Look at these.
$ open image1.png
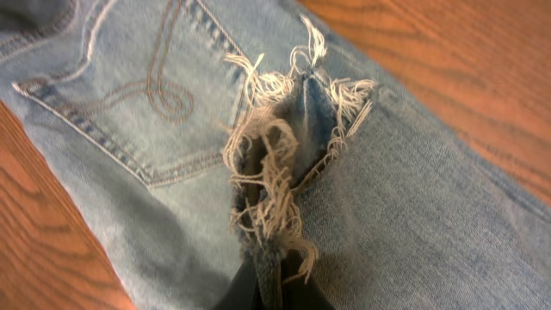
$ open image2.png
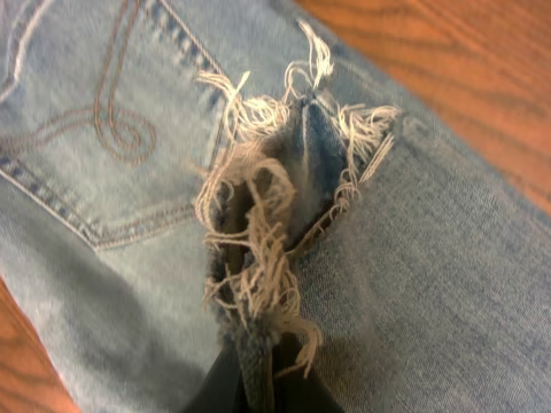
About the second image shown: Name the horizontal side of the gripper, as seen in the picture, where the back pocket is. Left.
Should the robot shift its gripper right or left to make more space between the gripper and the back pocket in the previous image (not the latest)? Right.
